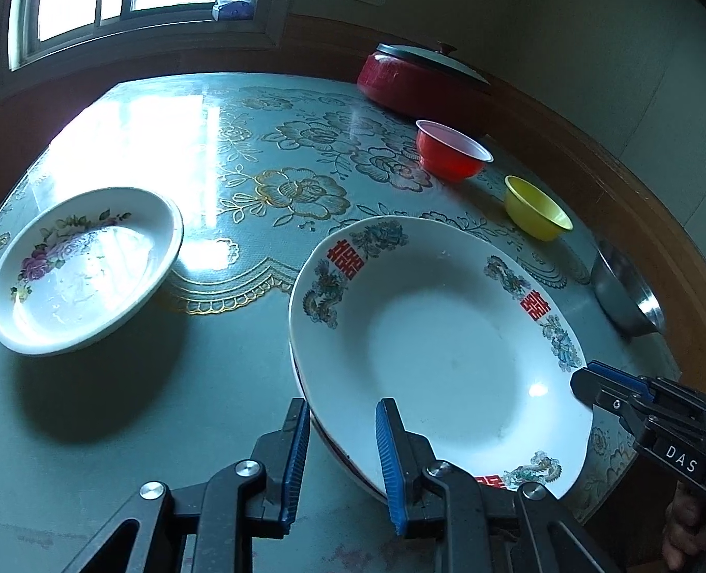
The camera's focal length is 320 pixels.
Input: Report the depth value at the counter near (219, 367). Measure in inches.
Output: 6.2 inches.
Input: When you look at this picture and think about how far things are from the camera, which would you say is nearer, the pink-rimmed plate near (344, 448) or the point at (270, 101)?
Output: The pink-rimmed plate near (344, 448).
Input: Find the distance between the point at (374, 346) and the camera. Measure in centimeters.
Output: 17.6 centimeters.
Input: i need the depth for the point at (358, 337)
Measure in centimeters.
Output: 17.2 centimeters.
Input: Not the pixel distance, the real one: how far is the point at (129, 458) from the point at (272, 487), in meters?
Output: 0.103 meters.
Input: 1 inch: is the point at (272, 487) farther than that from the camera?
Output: Yep.
